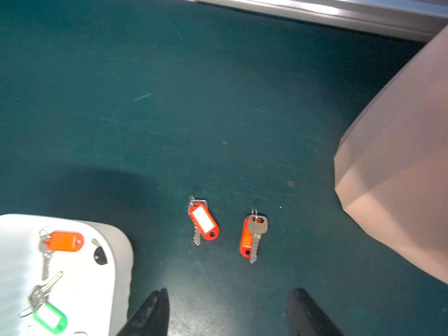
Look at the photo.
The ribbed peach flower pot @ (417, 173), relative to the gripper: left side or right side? right
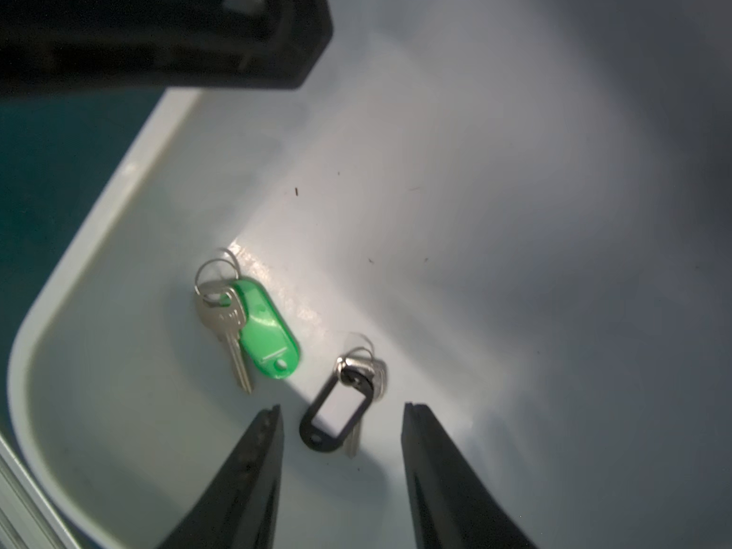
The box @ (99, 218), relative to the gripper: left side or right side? left
